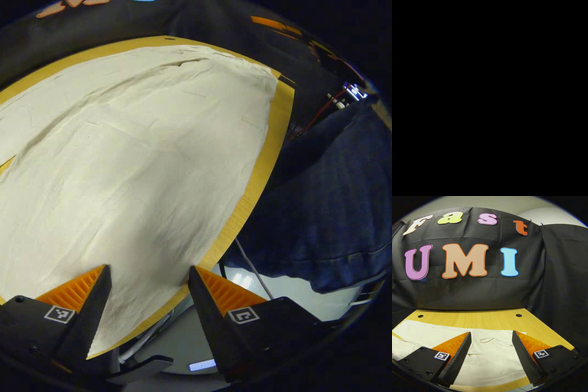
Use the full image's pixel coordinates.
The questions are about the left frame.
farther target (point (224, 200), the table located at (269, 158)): The table located at (269, 158).
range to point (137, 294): 11.0 centimeters.
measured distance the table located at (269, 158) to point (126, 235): 17.9 centimeters.
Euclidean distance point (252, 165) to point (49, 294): 21.3 centimeters.
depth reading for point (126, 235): 12.0 centimeters.
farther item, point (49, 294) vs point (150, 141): Point (150, 141).
